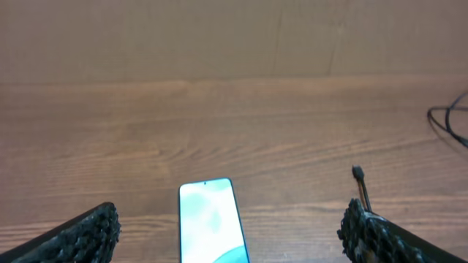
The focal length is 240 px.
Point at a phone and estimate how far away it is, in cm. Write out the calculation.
Location: (212, 233)
Edge pixels: (180, 222), (239, 220)
Apparent size = sqrt((239 - 180)^2 + (222 - 220)^2) = 59 px
Physical size ≈ 7.4 cm
Depth = focal length * physical size / apparent size = 240 * 7.4 / 59 = 30.1 cm
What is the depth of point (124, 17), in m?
0.501
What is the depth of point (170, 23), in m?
0.516
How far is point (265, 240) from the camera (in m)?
0.284
